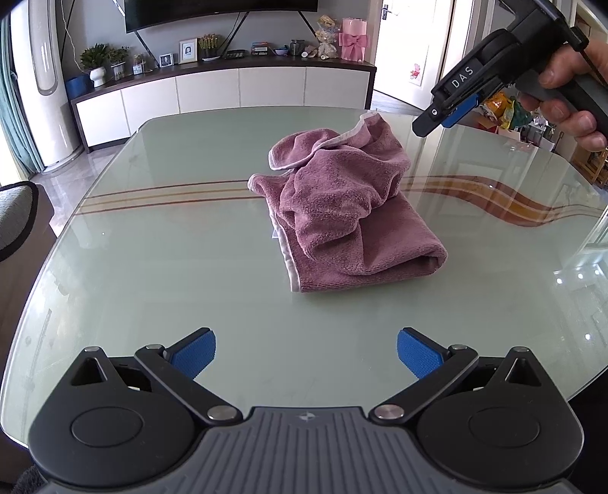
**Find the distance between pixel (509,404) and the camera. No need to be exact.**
5cm

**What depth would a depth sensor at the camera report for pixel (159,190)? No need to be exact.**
33cm

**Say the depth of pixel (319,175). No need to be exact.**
26cm

